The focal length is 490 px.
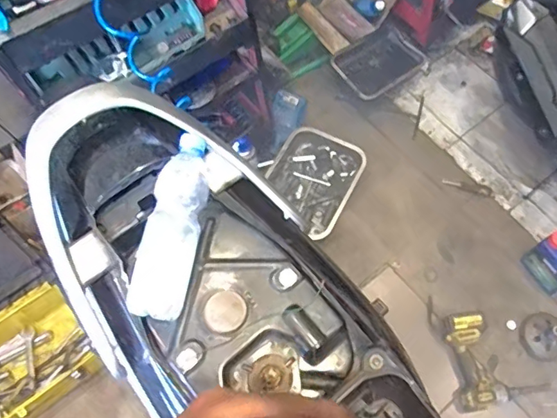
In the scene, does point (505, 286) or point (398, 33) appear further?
point (398, 33)

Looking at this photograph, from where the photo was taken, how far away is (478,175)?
171.0cm

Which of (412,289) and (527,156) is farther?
(527,156)

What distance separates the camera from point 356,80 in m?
1.82

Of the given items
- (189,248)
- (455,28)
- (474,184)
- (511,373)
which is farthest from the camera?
(455,28)

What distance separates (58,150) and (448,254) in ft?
3.95

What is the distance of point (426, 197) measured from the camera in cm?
168.6

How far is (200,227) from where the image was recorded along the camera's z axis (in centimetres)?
71.7

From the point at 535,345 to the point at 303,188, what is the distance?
86.4 centimetres

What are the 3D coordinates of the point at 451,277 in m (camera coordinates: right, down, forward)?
(0.550, 0.217, 1.520)

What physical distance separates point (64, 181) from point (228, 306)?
0.967ft

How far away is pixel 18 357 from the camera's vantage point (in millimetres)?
1521

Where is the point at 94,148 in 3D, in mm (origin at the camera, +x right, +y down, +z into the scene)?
(-260, -85, 734)

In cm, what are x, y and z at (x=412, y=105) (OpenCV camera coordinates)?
(53.3, -41.4, 193.3)

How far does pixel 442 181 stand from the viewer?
5.551 feet

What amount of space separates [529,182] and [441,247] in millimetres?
463

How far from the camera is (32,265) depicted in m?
1.46

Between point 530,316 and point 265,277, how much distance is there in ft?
3.65

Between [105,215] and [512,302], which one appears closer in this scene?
[105,215]

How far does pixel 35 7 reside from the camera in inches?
38.47

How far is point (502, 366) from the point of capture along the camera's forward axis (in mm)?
1414

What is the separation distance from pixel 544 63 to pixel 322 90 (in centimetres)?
77.4

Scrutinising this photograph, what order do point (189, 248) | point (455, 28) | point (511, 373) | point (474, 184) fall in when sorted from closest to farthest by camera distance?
point (189, 248)
point (511, 373)
point (474, 184)
point (455, 28)
